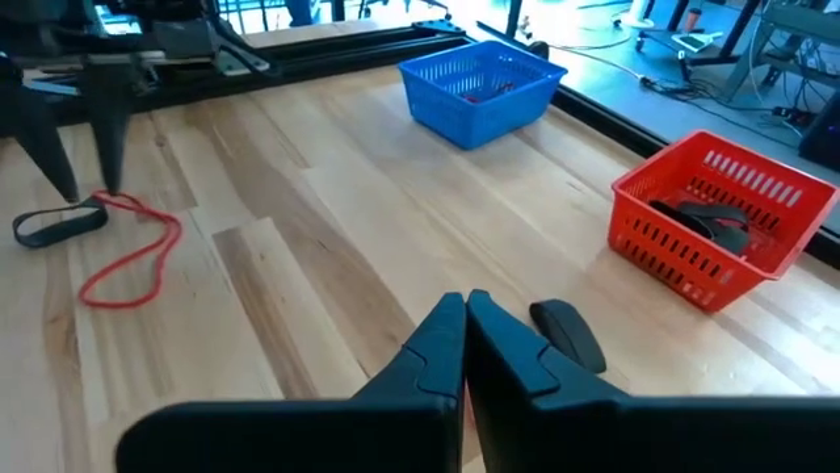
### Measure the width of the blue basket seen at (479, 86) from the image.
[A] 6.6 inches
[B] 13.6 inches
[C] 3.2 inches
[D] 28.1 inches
A

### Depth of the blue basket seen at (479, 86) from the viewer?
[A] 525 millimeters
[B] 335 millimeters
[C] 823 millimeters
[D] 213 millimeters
A

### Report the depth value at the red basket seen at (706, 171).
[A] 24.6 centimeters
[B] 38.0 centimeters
B

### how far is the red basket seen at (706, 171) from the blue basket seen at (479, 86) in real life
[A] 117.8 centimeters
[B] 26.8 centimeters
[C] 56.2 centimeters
B

